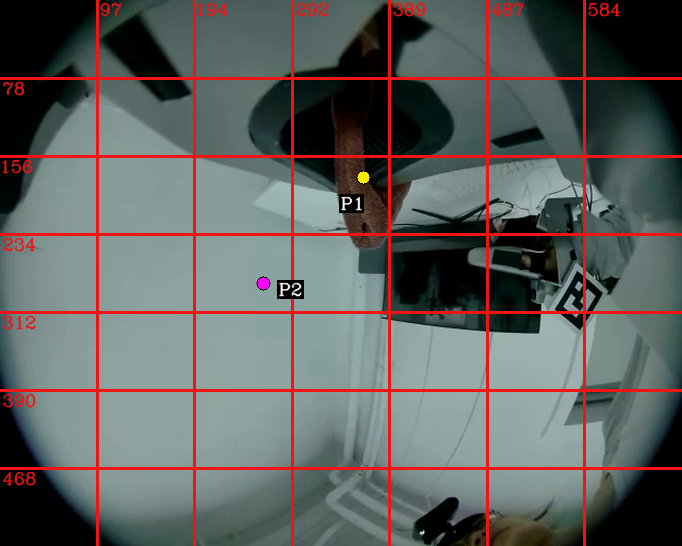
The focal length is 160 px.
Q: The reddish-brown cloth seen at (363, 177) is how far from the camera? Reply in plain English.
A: Close to 8.3 cm.
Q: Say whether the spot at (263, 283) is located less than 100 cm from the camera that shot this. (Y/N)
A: Y
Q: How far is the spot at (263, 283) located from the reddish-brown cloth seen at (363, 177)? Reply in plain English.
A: Roughly 73.1 cm in a straight line.
